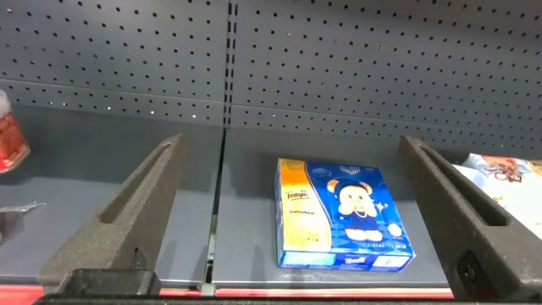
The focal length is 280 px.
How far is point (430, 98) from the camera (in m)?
0.497
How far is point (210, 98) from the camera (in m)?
0.477
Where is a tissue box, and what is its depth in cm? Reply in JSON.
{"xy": [341, 232], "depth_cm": 33.1}
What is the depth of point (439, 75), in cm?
46.9
